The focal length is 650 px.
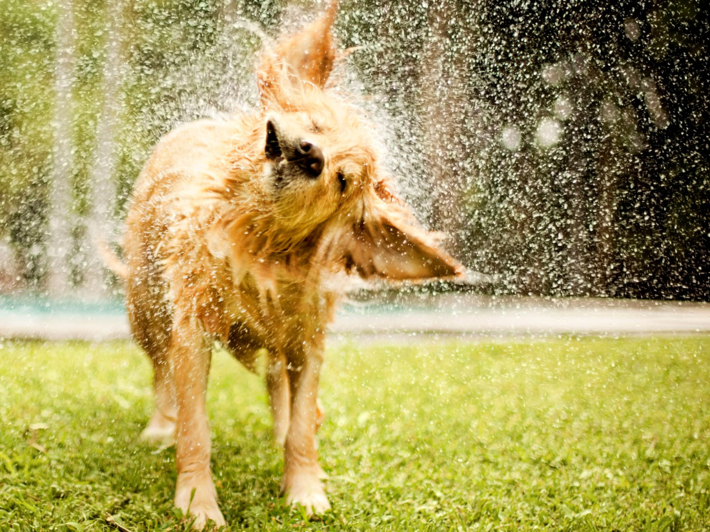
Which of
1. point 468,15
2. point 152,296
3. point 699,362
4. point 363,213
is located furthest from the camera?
point 468,15

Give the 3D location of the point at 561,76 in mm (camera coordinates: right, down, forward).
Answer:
(2001, -1836, 6275)

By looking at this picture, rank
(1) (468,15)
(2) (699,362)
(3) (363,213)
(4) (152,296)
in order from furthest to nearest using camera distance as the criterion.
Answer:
1. (1) (468,15)
2. (2) (699,362)
3. (4) (152,296)
4. (3) (363,213)

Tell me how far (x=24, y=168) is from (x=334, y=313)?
554 centimetres

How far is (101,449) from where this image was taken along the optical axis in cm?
275

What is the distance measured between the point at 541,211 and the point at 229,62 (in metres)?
3.72

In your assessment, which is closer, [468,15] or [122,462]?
[122,462]

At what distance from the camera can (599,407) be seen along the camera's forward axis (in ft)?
13.4

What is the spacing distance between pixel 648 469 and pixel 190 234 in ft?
7.62

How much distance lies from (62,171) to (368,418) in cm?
477

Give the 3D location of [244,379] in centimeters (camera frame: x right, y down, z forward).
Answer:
(-74, 76, 432)

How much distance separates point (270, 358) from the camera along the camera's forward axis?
2.74m

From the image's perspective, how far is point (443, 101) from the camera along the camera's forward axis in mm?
5869

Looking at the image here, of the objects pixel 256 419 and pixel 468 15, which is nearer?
pixel 256 419

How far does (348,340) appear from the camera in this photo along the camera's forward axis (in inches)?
222

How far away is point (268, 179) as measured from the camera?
2.08m

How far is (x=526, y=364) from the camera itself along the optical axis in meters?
5.12

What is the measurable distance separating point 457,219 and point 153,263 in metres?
3.89

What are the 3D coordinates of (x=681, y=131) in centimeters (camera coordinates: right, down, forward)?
(322, -133, 642)

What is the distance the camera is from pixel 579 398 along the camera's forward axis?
4.27 m

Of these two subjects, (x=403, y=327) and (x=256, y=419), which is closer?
(x=256, y=419)

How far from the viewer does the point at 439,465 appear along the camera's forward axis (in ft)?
9.54

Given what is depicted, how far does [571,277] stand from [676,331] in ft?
5.37
